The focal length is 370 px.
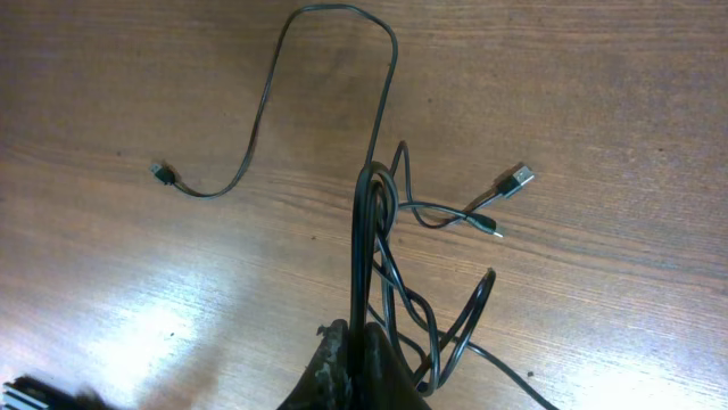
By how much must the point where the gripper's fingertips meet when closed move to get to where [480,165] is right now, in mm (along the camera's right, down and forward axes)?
(103, -68, 223)

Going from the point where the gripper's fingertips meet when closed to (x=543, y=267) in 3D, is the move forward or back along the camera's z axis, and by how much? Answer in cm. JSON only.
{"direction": "forward", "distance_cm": 21.0}

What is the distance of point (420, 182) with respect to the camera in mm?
336

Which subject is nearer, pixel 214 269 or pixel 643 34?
pixel 643 34

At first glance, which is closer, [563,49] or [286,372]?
[563,49]

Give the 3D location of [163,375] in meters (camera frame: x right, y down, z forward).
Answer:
(-0.243, 0.211, 0.451)

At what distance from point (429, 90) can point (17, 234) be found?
61.5 centimetres

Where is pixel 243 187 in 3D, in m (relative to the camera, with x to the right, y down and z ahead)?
(-0.126, -0.018, 0.399)

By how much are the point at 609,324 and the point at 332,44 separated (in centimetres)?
34.3

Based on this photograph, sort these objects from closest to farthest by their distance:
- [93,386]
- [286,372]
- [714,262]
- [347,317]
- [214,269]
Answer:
[714,262], [347,317], [286,372], [214,269], [93,386]

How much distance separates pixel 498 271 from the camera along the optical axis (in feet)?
1.039

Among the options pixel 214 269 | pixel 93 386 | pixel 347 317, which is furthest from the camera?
pixel 93 386

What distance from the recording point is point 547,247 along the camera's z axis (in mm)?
303

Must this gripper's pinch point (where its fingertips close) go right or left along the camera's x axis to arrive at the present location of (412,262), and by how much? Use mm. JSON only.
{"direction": "right", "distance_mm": 48}

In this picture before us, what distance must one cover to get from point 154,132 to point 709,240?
54.2 centimetres

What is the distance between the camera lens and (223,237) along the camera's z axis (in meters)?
0.412

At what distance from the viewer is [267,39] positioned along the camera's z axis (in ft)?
1.252

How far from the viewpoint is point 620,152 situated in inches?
11.14

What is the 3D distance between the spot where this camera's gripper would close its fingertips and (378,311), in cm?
26.5

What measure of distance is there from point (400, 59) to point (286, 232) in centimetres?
20.4

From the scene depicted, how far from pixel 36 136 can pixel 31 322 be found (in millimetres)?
269

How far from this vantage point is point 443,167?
0.328m

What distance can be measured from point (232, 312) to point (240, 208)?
0.384 feet

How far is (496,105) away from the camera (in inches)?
12.26

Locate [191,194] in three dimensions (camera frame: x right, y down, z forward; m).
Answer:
(-0.194, -0.011, 0.422)

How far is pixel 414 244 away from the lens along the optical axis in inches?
13.39

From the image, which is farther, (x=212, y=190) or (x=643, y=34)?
(x=212, y=190)
